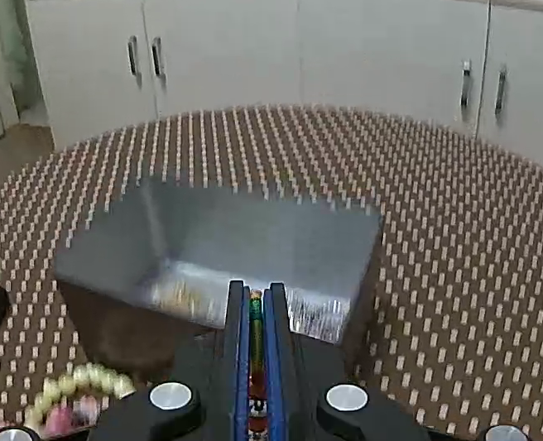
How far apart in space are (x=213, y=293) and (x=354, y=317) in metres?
0.11

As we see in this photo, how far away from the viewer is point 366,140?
46.3cm

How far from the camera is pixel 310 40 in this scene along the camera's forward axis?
0.98 metres

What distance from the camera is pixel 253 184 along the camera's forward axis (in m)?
0.41

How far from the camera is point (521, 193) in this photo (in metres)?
0.38

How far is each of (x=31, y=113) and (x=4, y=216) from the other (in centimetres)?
224.3

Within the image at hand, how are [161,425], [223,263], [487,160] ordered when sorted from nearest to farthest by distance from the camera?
[161,425] < [223,263] < [487,160]

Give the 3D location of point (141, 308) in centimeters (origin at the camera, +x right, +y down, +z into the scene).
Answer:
(-5.5, 3.8, 21.1)

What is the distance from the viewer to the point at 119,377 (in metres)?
0.25

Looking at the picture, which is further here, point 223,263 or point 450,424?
point 223,263

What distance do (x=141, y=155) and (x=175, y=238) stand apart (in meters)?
0.17

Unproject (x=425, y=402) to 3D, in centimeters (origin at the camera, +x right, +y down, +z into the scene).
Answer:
(7.5, 9.0, 23.3)

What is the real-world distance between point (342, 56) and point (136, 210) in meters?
0.78

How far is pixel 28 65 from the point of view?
7.298 feet

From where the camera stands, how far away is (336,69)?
3.259 ft

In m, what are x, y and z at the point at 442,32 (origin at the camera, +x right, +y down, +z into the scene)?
(0.324, -0.345, 0.876)

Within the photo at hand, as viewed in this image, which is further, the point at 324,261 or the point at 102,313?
the point at 324,261

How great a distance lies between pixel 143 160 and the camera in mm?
452

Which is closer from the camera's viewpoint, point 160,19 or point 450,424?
point 450,424

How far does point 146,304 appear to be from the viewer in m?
0.21

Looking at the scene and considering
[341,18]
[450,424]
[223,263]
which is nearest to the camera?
[450,424]

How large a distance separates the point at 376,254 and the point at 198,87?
96.5 cm
